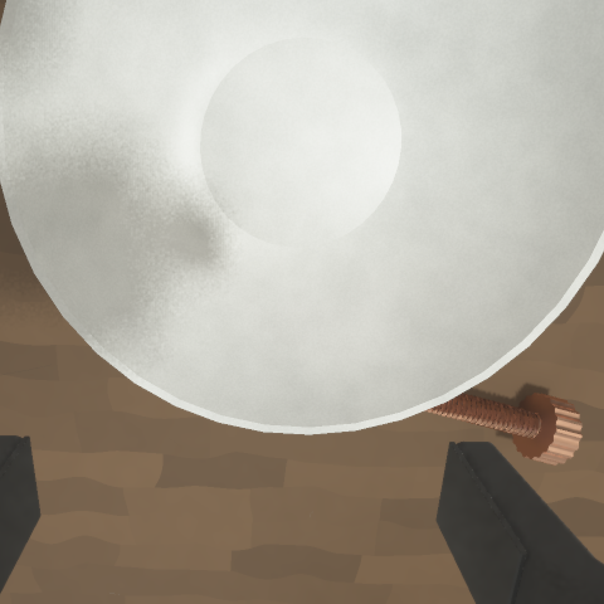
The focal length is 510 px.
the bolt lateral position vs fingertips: 0.124 meters to the right
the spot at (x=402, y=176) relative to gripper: 0.061 meters to the right / 0.035 meters up / 0.132 meters forward
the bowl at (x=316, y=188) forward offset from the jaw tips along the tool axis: 0.132 meters
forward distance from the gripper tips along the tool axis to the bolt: 0.120 meters
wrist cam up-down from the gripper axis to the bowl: 0.030 meters up
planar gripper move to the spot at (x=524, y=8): 0.084 meters to the right / 0.086 meters up
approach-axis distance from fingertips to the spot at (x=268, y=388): 0.099 meters
